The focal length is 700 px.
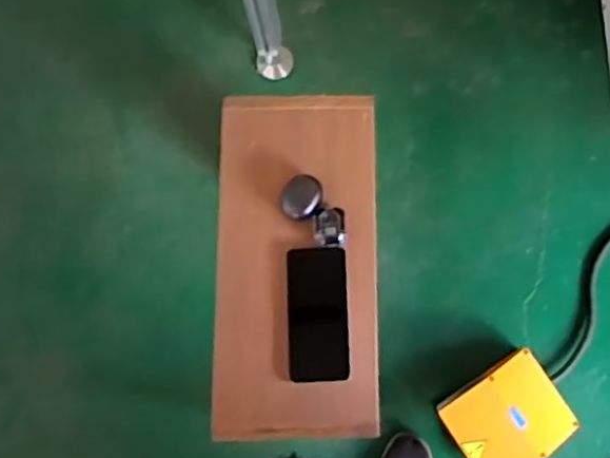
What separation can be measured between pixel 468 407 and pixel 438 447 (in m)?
0.136

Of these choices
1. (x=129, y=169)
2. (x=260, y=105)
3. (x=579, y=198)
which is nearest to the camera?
(x=260, y=105)

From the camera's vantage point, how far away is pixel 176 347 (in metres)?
1.302

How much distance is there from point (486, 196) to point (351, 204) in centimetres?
57.9

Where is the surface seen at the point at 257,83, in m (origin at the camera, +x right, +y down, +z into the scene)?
(-0.095, -0.298, 1.458)

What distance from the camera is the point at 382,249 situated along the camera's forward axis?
1342 millimetres

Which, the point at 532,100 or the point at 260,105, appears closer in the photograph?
the point at 260,105

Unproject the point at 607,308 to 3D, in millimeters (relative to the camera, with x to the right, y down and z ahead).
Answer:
(558, 147, 1239)

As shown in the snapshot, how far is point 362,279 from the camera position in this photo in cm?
83.9

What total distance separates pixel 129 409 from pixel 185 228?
34.8cm

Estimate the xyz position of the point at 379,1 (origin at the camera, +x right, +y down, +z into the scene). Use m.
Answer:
(0.159, -0.481, 1.475)

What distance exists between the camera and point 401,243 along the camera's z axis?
1341mm

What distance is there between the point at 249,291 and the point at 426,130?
2.315 ft

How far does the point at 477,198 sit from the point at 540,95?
0.232 metres

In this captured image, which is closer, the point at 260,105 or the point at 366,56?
the point at 260,105

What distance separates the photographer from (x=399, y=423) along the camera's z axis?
4.201ft

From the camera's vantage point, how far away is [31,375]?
54.32 inches

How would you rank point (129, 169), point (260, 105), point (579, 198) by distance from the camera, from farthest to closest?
point (129, 169), point (579, 198), point (260, 105)

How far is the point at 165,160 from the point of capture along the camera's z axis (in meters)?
1.414

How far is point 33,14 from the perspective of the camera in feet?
5.413

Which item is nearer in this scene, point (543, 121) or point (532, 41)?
point (543, 121)

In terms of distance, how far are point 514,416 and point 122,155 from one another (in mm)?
887

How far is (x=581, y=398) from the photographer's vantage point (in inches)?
48.05
